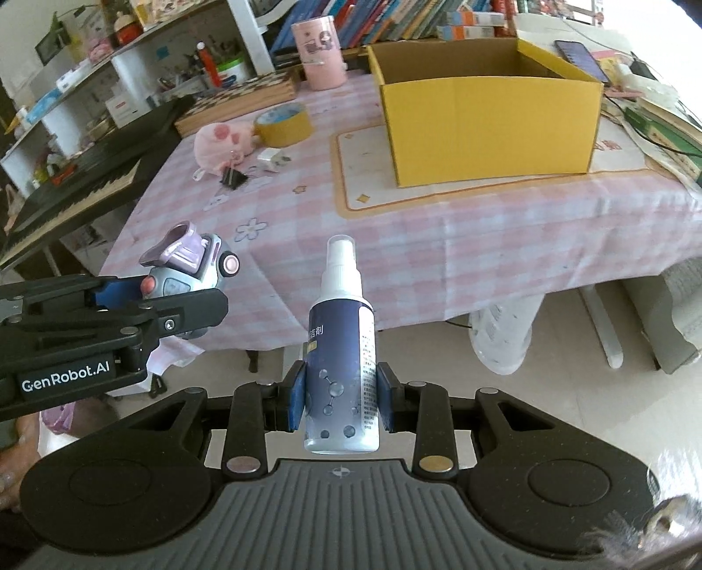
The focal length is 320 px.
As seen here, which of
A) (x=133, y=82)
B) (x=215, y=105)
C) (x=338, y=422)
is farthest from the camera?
(x=133, y=82)

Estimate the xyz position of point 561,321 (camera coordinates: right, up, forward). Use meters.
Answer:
(0.761, -0.102, 0.926)

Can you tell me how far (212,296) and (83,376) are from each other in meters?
0.083

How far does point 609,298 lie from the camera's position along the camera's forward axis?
2.930ft

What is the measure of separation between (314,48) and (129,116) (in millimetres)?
674

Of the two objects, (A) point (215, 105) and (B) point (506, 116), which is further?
(A) point (215, 105)

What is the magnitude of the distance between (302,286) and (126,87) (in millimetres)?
891

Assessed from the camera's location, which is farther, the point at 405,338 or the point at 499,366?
the point at 405,338

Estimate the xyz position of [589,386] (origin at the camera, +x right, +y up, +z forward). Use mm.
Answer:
(792, -301, 777)

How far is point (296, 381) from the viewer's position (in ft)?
0.379

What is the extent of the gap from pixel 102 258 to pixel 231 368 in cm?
80.8

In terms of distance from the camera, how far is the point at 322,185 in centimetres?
36.9

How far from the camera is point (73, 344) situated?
7.7 centimetres

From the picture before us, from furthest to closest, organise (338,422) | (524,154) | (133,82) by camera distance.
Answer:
(133,82), (524,154), (338,422)

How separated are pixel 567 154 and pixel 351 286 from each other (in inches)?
12.47

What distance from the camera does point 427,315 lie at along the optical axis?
0.430m

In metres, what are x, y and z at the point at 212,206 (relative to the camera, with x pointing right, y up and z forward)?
(-0.168, 0.114, 0.406)

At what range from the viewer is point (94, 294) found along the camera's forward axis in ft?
0.473

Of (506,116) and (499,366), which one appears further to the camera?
(499,366)

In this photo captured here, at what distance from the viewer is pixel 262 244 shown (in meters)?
0.331

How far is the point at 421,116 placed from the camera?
263 millimetres

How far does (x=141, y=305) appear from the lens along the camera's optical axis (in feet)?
0.390

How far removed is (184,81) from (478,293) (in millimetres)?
983
